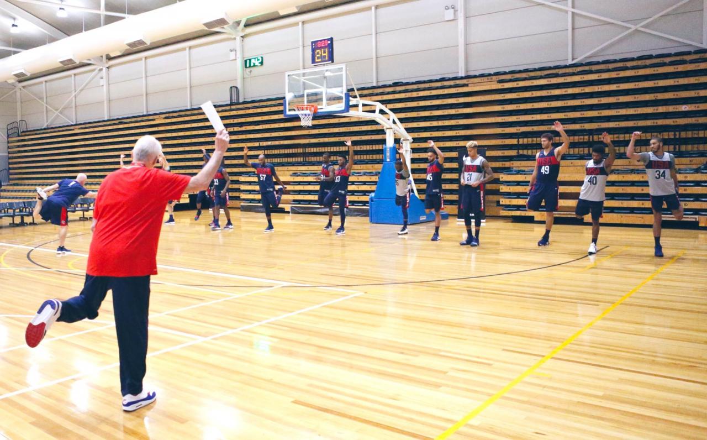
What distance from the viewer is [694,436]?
250 cm

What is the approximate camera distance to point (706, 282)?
233 inches

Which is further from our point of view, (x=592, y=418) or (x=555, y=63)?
(x=555, y=63)

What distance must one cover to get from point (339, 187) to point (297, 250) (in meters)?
2.70

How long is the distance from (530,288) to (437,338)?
6.84 ft

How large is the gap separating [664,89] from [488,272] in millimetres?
8351

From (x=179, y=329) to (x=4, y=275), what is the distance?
4275 mm

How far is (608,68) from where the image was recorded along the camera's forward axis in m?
12.7

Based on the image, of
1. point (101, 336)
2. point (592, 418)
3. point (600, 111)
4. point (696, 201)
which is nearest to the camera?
point (592, 418)

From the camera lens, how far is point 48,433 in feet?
8.87

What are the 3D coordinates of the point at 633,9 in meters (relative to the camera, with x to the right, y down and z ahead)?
(6.57, -4.95, 12.89)

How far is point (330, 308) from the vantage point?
17.0 ft

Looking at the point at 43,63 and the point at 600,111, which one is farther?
the point at 43,63

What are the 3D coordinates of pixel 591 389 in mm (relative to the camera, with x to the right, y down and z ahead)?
(1340, 954, 3092)

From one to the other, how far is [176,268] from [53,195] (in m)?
3.01

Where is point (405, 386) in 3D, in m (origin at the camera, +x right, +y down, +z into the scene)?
(0.30, 0.98, 3.24)

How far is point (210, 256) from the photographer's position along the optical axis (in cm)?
866

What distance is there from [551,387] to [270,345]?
6.57ft

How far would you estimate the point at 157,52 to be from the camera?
71.9 ft

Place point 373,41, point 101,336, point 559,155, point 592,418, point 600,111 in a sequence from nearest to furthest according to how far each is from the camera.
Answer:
point 592,418 → point 101,336 → point 559,155 → point 600,111 → point 373,41

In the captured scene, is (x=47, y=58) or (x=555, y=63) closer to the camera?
(x=555, y=63)

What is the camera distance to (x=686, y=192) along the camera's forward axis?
10.9 m

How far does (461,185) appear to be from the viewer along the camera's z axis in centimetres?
921
